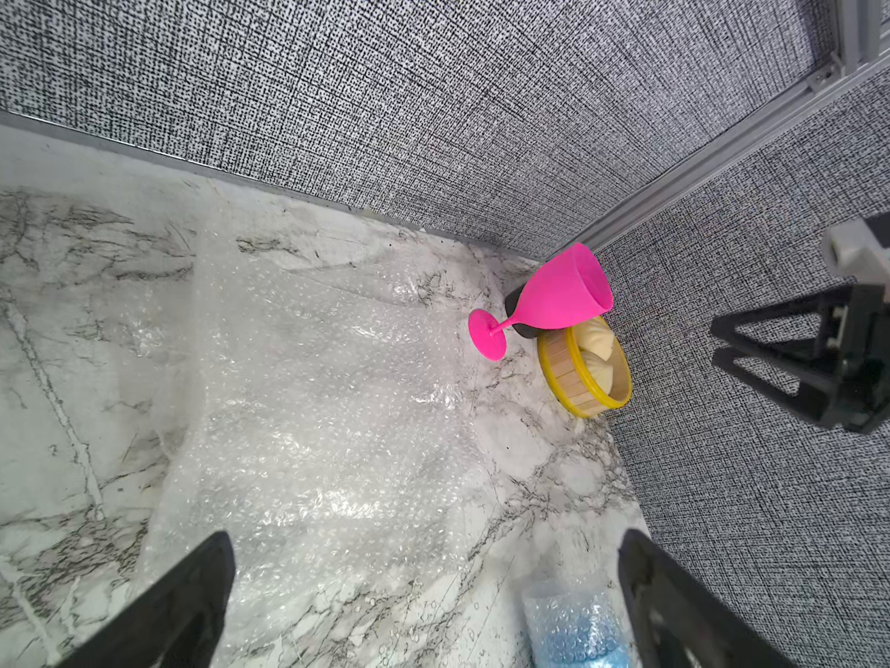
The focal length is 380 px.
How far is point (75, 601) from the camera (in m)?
0.215
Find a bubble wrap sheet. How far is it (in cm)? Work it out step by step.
Position in the image: (327, 457)
Endpoints: (185, 442), (461, 493)
Size in pixels = √((461 − 185)² + (493 − 442)²) = 281 px
True size ≈ 26.5 cm
Depth = focal length × true size ÷ size in pixels = 380 × 26.5 ÷ 281 = 35.8 cm
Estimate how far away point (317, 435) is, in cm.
33.7
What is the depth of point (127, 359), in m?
0.274
